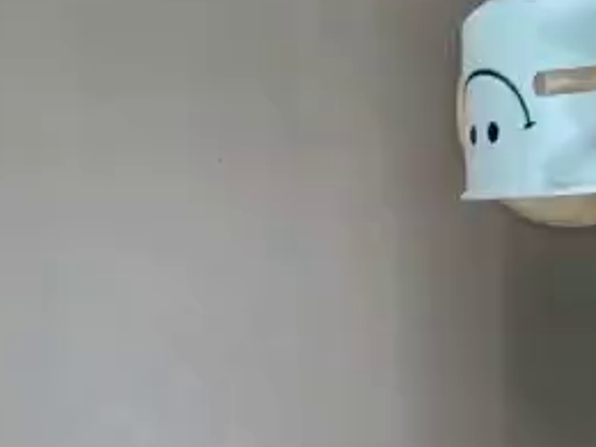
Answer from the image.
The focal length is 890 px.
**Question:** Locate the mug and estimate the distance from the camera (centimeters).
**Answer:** (539, 124), 34.9 centimetres

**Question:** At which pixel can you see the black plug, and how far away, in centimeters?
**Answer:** I don't see any black plug in this image.

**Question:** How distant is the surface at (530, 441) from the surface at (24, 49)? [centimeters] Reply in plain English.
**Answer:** The 3D distance between the surface at (24, 49) and the surface at (530, 441) comes to 42.0 centimetres.

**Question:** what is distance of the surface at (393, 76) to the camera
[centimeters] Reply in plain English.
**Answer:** Looking through the camera, the surface at (393, 76) is about 57.8 centimetres away.

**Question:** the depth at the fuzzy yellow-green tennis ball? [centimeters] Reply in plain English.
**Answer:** This image doesn't seem to have a fuzzy yellow-green tennis ball in it.

